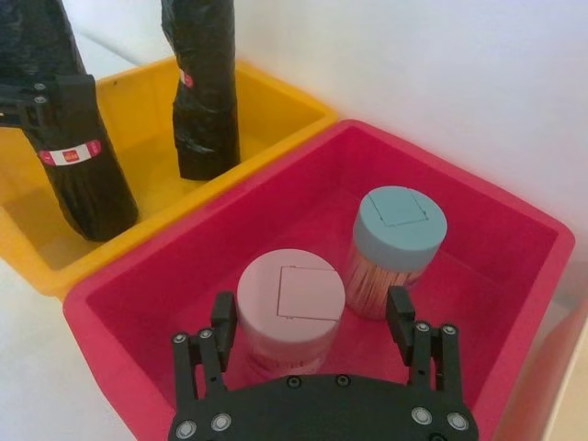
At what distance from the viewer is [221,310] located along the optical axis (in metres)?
0.155

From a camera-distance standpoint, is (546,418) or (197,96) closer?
(546,418)

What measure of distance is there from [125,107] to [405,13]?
240mm

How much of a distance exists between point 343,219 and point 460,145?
104 millimetres

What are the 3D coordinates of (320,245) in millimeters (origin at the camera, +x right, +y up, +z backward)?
(19, -19, -278)

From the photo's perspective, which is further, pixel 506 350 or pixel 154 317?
pixel 154 317

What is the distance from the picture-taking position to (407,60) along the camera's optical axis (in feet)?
0.842

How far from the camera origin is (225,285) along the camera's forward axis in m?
0.248

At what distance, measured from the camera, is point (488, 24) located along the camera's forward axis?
213 mm

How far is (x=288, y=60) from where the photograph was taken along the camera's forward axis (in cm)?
32.5

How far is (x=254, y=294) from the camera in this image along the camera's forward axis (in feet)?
0.534

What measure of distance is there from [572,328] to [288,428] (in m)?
0.170

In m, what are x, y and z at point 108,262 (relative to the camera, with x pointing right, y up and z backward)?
(-0.095, -0.021, -0.183)

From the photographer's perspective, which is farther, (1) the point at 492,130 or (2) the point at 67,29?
(1) the point at 492,130

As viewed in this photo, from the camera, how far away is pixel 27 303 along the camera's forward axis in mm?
234

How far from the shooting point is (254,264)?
17.0 cm

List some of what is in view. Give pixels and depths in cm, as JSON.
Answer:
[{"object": "grey-blue-lidded jar", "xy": [400, 238], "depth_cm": 19.0}, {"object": "pink-lidded jar", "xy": [289, 309], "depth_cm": 15.3}]

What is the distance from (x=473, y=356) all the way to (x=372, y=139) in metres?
0.165
